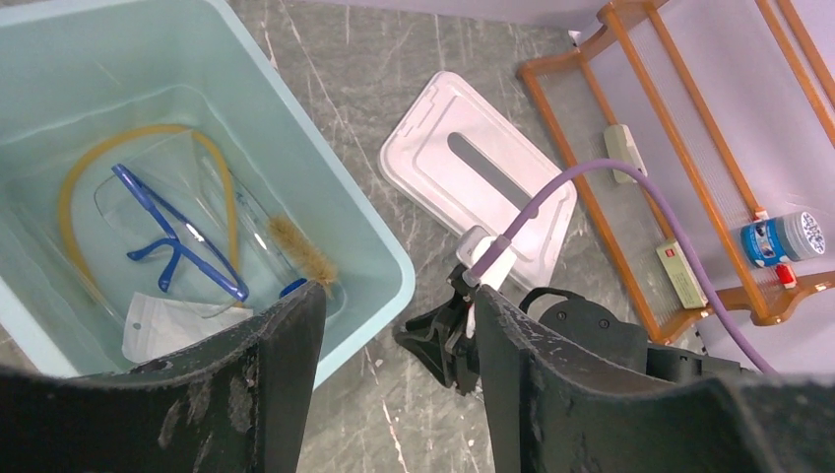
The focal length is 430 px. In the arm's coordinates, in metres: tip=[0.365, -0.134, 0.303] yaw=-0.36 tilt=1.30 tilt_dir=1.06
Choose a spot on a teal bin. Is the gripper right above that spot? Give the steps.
Teal bin: pixel (117, 66)
Going straight down, the gripper lands at: (256, 358)
Gap right in the image ≈ -0.144 m
Gap up in the image ≈ 0.195 m
Image right, in the arm's axes = (cos(yaw), sin(yaw)) = (cos(-0.36), sin(-0.36)) = (0.936, -0.352)
Image up, in the arm's axes = (-sin(yaw), cos(yaw)) = (0.352, 0.936)
Move = gap right × image right + gap up × image up = -0.144 × (0.936, -0.352) + 0.195 × (0.352, 0.936) = (-0.066, 0.233) m
New position = tip + move = (0.365, -0.134) + (-0.066, 0.233) = (0.299, 0.099) m
Distance to move = √((-0.066)² + 0.233²) = 0.242 m
Lined up (within 0.02 m)? 0.242 ≥ 0.02, so no
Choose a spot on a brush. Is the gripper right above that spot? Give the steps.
Brush: pixel (311, 261)
Going straight down, the gripper lands at: (256, 358)
Gap right in the image ≈ 0.028 m
Gap up in the image ≈ 0.083 m
Image right, in the arm's axes = (cos(yaw), sin(yaw)) = (cos(-0.36), sin(-0.36)) = (0.936, -0.352)
Image up, in the arm's axes = (-sin(yaw), cos(yaw)) = (0.352, 0.936)
Move = gap right × image right + gap up × image up = 0.028 × (0.936, -0.352) + 0.083 × (0.352, 0.936) = (0.055, 0.068) m
New position = tip + move = (0.365, -0.134) + (0.055, 0.068) = (0.420, -0.066) m
Distance to move = √(0.055² + 0.068²) = 0.087 m
Lined up (within 0.02 m)? 0.087 ≥ 0.02, so no
